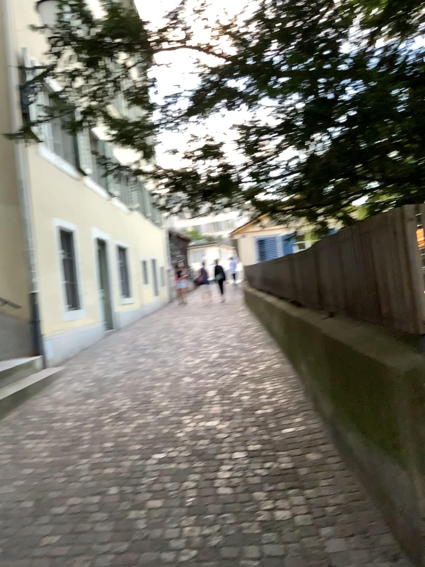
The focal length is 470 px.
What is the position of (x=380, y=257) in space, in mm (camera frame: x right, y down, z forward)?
(920, -111, 2580)

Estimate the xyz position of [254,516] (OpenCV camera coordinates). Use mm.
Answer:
(241, 1335, 2654)

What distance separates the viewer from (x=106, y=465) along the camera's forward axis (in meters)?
3.45

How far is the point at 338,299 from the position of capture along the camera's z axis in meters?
3.22

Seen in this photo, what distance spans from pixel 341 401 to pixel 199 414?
6.07 ft

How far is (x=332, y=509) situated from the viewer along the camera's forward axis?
104 inches

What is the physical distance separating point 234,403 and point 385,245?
2.65 m

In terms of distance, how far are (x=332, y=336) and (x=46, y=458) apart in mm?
2350

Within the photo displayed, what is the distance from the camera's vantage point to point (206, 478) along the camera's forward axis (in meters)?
3.15

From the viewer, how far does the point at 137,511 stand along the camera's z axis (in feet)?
9.16

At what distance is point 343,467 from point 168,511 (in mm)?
1121

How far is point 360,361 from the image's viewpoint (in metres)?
2.47

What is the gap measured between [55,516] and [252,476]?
1237mm

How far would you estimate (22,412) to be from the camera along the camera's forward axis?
15.4 ft

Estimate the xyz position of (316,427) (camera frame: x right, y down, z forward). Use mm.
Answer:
(826, 1180, 3730)

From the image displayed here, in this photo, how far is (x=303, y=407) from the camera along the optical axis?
423 cm

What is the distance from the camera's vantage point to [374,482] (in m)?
2.39
